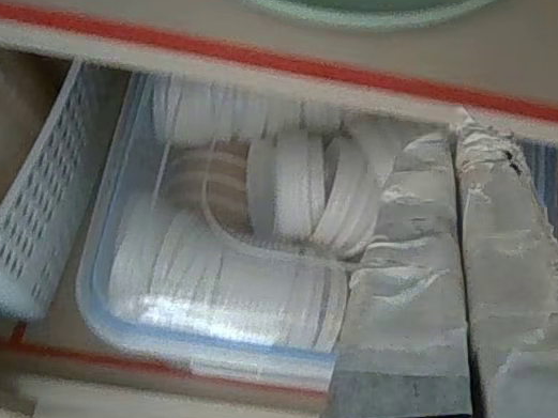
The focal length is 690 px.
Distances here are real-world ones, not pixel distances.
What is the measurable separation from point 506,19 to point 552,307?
23.9cm

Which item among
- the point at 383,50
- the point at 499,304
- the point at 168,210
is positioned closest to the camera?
the point at 499,304

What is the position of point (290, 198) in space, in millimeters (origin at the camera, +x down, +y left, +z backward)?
(-8, -10, -486)

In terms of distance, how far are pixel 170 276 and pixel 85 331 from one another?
230 millimetres

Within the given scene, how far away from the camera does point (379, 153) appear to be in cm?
49.5

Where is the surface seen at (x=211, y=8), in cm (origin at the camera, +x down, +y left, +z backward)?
(-8.3, 2.7, -28.9)

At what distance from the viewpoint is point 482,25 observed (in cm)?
29.0

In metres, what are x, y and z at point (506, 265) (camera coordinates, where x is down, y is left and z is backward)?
(0.008, -0.031, -0.093)

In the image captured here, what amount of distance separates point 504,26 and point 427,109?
5.6 cm

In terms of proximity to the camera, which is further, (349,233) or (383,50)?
(349,233)

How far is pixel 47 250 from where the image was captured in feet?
1.990

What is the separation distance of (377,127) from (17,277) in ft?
0.973

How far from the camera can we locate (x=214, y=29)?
28.6 centimetres

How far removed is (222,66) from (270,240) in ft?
0.719

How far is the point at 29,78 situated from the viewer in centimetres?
52.8

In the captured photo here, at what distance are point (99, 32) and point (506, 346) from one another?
0.794 ft

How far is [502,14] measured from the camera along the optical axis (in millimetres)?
294

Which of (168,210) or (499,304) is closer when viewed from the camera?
(499,304)

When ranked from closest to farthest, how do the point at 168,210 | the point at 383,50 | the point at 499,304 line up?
the point at 499,304 < the point at 383,50 < the point at 168,210

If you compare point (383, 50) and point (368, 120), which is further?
point (368, 120)

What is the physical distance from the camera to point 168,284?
454 millimetres

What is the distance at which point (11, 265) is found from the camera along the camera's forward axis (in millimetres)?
543

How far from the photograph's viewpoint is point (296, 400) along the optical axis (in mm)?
613
